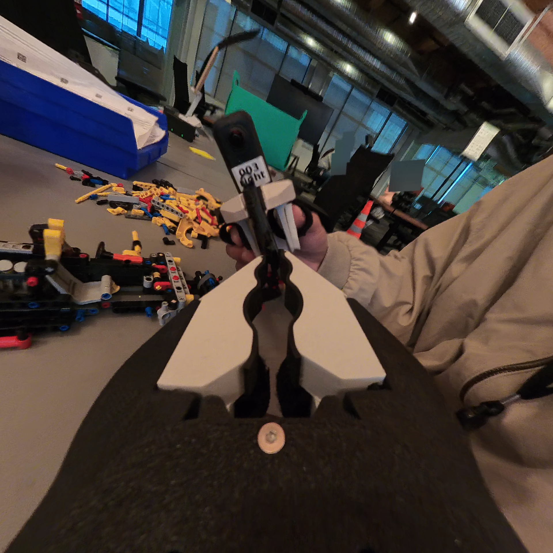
In camera coordinates, the spot at pixel x=468, y=372 has a depth of 249 millimeters.
Of the spot at pixel x=526, y=345 and the spot at pixel x=56, y=271, the one with the larger depth is the spot at pixel x=526, y=345.
In this image, the depth of the spot at pixel x=456, y=79 is roughly 4048 millimeters.
Of the spot at pixel x=269, y=323 and the spot at pixel x=277, y=199, the one farther from the camera is the spot at pixel x=269, y=323.
In this image, the depth of the spot at pixel x=355, y=316 is roughly 87 millimeters.
The distance separating the spot at pixel x=526, y=345 and the spot at pixel x=355, y=316 is roughly 272 millimeters.
